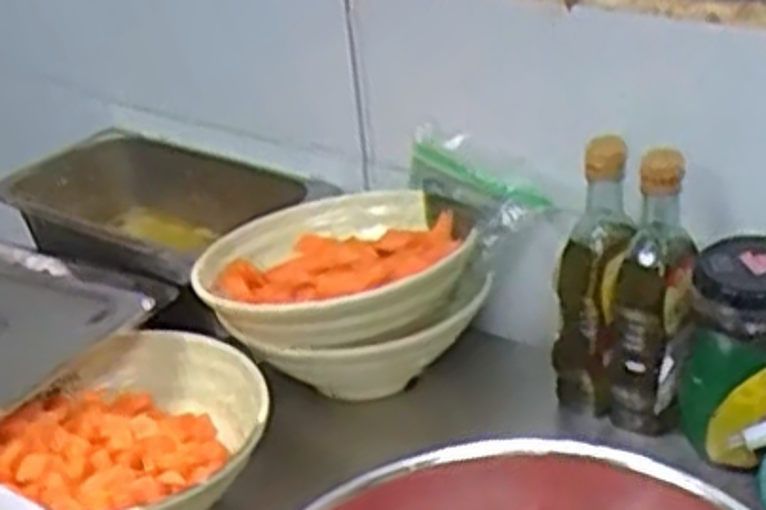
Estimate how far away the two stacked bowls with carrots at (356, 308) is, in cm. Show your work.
Endpoints: (191, 287), (490, 287)
Physical span ≈ 25.1 cm
Apparent span = 490 - 191 = 299 px
Focal length ≈ 1190 px
Depth = focal length * physical span / apparent span = 1190 * 25.1 / 299 = 99.9 cm
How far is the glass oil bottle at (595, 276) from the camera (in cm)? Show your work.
Endpoints: (613, 135), (572, 413)
Physical span ≈ 21.4 cm
Apparent span = sqrt((613 - 572)^2 + (413 - 135)^2) = 281 px
Depth = focal length * physical span / apparent span = 1190 * 21.4 / 281 = 90.6 cm
